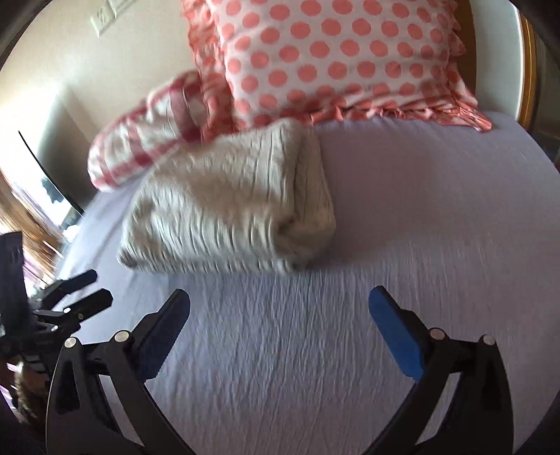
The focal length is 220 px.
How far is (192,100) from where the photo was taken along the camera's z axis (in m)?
0.299

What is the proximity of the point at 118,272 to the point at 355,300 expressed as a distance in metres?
0.292

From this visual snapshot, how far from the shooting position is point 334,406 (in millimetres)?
98

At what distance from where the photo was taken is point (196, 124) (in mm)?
327

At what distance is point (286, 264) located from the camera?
149 mm

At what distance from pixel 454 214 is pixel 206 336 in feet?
0.795

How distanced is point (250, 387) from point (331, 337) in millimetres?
66

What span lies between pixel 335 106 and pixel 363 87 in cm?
6.2

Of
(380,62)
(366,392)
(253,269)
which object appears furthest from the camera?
(380,62)

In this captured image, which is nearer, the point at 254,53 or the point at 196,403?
the point at 196,403

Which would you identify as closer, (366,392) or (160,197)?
(366,392)

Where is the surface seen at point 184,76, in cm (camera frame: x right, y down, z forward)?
(-17.9, -29.0, 30.1)

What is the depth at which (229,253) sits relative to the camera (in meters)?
0.146

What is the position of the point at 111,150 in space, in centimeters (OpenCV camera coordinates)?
(-37.6, -17.7, 34.9)

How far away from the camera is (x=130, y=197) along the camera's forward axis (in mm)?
354

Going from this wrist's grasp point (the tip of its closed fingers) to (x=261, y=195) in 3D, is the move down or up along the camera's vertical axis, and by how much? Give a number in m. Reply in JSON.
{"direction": "up", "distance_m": 0.064}

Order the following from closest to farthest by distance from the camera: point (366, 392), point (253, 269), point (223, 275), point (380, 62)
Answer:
1. point (366, 392)
2. point (253, 269)
3. point (223, 275)
4. point (380, 62)

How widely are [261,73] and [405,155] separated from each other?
0.749ft

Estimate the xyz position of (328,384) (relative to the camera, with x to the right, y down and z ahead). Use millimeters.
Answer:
(31, 98, 108)

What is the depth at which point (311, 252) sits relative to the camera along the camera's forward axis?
0.471 ft

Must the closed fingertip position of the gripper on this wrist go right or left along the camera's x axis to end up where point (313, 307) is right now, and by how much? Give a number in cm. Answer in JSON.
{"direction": "right", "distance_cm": 2.3}

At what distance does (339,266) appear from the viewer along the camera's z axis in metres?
0.159

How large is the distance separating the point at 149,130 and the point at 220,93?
156mm

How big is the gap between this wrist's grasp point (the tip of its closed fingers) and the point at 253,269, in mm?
39

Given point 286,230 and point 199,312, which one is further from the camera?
point 199,312

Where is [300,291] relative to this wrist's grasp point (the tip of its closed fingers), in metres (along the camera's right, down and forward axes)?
(0.014, 0.009, 0.026)

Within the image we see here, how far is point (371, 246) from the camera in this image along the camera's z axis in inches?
6.36
